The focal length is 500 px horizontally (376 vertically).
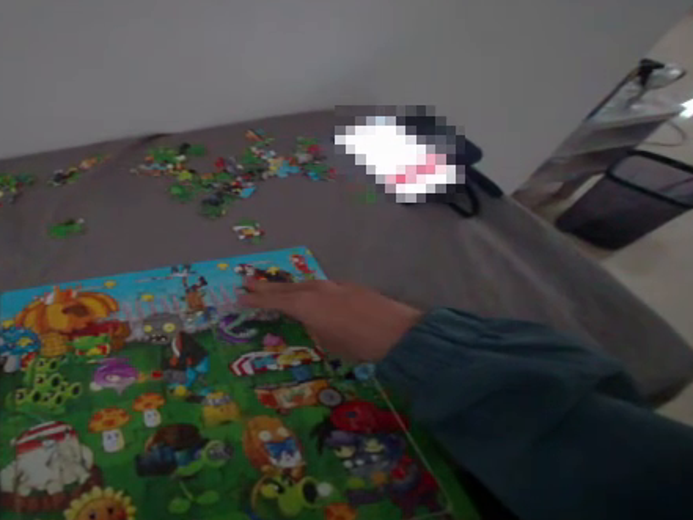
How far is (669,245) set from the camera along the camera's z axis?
1539 mm

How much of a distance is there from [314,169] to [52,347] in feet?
1.283

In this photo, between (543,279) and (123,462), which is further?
(543,279)

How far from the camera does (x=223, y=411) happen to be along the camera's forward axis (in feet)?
1.260

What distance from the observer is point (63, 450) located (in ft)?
1.091

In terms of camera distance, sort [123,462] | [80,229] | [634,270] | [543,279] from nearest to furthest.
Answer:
[123,462] < [80,229] < [543,279] < [634,270]

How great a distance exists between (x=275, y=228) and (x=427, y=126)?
25.2cm

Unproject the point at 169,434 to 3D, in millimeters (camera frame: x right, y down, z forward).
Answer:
(-127, 169, 362)

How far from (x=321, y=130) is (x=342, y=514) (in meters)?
0.520

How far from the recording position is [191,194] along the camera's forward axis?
0.532 meters

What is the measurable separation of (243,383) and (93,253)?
8.55 inches

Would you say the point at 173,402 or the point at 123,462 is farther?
the point at 173,402

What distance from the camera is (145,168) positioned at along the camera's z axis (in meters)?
0.547

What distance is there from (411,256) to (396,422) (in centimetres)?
21.3

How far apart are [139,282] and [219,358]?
120 millimetres

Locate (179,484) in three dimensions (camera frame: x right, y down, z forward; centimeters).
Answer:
(-11.3, 20.2, 34.3)

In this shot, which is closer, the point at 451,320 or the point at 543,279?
the point at 451,320

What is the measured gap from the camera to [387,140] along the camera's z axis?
0.636 meters

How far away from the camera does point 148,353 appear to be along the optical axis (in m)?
0.399

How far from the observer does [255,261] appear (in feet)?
1.624

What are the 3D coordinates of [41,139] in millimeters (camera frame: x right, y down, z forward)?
(-400, -213, 580)

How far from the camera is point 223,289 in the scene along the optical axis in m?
0.460

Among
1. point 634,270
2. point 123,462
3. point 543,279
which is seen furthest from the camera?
point 634,270
